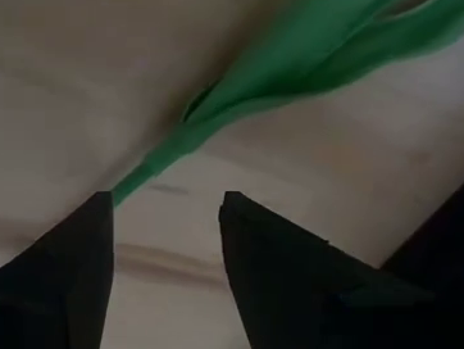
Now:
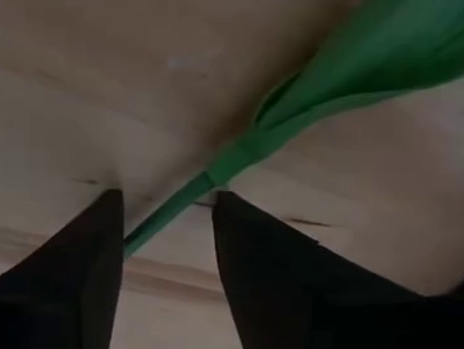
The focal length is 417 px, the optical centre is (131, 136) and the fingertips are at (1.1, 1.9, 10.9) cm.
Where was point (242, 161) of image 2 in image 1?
[174, 153]
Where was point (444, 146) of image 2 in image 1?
[366, 135]
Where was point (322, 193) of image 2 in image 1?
[263, 173]
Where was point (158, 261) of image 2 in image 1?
[140, 245]
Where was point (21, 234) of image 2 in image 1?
[6, 221]
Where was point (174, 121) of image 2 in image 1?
[131, 112]
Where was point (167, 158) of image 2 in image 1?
[124, 144]
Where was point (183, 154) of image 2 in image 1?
[135, 142]
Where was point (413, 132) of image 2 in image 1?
[338, 123]
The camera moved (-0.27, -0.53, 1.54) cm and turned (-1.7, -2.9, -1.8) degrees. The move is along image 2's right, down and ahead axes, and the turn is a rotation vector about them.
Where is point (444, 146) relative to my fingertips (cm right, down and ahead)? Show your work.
Match in image 1: (366, 135)
Lens distortion: small
Without the rotation = (366, 135) rotated by (1.7, 2.9, 1.8) degrees = (395, 130)
Shift in x = 395 - 444 = -49 px
Pixels from centre = 395 - 131 = 264 px
Depth = (focal length * move right - pixels from centre * move ahead) / shift = (417 * (-0.27) - 264 * 1.54) / (-49) = (-112.59 - 406.56) / (-49) = -519.15 / (-49) = 10.6 cm
Right of the camera ≈ 8.1 cm
Down from the camera ≈ 0.3 cm
Offset = (right, down, depth) - fingertips = (8.1, 0.3, 10.6) - (1.1, 1.9, 10.9) = (7.0, -1.6, -0.3) cm
Between the fingers? no
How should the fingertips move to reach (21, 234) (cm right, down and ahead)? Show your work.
Match in image 1: (6, 221)
Lens distortion: small
Without the rotation = (6, 221) rotated by (1.7, 2.9, 1.8) degrees = (27, 204)
Shift in y = 204 - 234 = -30 px
Pixels from centre = 204 - 136 = 68 px
Depth = (focal length * move down - pixels from centre * move ahead) / shift = (417 * (-0.53) - 68 * 1.54) / (-30) = (-221.01 - 104.72) / (-30) = -325.73 / (-30) = 10.9 cm
Right of the camera = (x - centre x) * depth / focal length = (21 - 131) * 10.9 / 417 = -2.9 cm
Down from the camera = (y - centre y) * depth / focal length = (234 - 136) * 10.9 / 417 = 2.6 cm
Offset = (right, down, depth) - fingertips = (-2.9, 2.6, 10.9) - (1.1, 1.9, 10.9) = (-4.0, 0.7, 0.0) cm
Between the fingers? maybe
